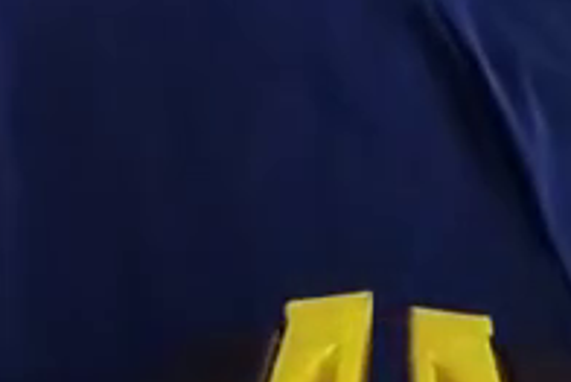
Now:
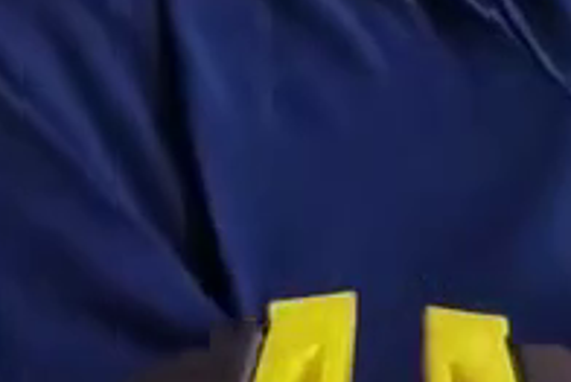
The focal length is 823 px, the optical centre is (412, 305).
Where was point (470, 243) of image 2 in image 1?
out of view
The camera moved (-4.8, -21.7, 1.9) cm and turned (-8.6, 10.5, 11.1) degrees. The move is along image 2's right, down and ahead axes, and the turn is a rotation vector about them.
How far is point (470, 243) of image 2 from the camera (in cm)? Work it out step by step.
Same point in image 1: out of view, so can't triangulate
Depth by eye ≈ 30.2 cm
